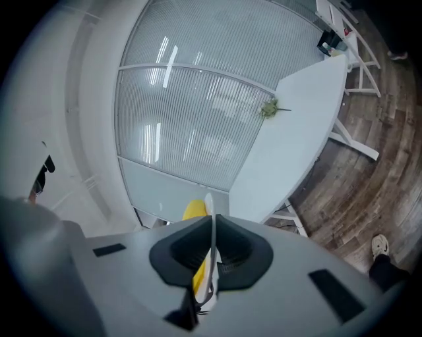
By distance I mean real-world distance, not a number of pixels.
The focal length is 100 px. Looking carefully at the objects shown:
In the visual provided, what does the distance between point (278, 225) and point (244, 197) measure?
1.006 m

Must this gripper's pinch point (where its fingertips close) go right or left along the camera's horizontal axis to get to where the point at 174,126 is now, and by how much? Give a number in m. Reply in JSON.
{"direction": "left", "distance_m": 0.342}

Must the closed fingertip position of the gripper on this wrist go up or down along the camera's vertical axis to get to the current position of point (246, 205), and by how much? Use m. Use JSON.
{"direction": "down", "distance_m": 0.209}

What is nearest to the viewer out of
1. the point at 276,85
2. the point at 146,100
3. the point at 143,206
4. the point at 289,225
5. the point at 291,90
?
the point at 291,90

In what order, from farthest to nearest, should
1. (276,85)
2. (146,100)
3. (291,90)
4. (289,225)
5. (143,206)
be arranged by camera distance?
(143,206)
(289,225)
(146,100)
(276,85)
(291,90)

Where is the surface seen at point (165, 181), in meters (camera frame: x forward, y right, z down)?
(1.194, -0.599, 0.189)

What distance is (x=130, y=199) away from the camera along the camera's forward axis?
5.111ft

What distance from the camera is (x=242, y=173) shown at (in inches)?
35.87

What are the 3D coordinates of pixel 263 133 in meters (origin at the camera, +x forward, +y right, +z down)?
(0.699, 0.395, -0.263)

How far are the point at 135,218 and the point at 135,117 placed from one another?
89.50 inches

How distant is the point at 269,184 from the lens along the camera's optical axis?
47.0 cm

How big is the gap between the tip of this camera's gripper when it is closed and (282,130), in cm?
60.3

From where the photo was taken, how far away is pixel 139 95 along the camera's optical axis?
73.6 centimetres

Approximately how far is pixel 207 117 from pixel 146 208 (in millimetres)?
1864

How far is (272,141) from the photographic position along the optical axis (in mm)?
551

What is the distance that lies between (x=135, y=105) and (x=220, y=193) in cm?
136.9

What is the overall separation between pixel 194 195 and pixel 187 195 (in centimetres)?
10.2

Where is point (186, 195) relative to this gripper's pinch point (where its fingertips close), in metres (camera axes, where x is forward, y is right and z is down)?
(1.143, -0.331, 0.312)

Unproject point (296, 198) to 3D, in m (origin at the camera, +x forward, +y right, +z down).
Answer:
(1.008, 1.050, 0.402)

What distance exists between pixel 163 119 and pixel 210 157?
1.950 ft

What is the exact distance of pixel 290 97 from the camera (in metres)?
0.419

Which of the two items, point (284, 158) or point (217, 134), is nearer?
point (284, 158)

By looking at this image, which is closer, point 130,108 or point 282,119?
point 282,119

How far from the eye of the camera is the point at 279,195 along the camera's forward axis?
0.375m

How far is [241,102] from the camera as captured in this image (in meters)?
0.710

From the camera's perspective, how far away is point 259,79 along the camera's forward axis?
0.592m
